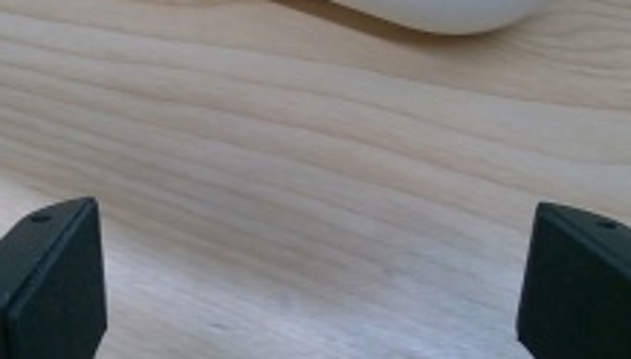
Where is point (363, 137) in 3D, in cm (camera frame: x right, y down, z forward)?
(1.1, -1.0, 14.9)

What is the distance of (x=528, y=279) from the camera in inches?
3.91

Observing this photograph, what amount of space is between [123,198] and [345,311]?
5.3 cm

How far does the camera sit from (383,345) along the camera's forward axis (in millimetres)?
123

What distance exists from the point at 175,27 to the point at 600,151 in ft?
0.354

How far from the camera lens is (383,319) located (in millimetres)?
126

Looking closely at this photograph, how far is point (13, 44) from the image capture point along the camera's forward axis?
0.499ft

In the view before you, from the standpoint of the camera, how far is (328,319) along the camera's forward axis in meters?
0.124

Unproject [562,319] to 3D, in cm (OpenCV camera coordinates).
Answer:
(3.5, 2.0, 9.1)

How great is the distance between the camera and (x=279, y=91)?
0.154m

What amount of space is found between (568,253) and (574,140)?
0.241 feet

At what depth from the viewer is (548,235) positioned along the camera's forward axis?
0.310 ft

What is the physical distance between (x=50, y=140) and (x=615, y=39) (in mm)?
147

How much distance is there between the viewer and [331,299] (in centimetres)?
12.7

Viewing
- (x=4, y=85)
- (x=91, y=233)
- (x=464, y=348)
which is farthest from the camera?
(x=4, y=85)

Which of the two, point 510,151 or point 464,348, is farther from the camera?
point 510,151

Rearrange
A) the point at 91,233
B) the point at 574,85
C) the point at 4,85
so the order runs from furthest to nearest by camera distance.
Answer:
the point at 574,85, the point at 4,85, the point at 91,233

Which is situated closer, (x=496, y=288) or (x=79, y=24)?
(x=496, y=288)

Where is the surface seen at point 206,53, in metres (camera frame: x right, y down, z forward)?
(-0.027, -0.031, 0.157)

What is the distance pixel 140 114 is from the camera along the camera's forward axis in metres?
0.145

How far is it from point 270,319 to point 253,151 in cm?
4.0

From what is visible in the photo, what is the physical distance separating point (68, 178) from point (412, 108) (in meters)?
0.082

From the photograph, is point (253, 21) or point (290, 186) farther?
point (253, 21)
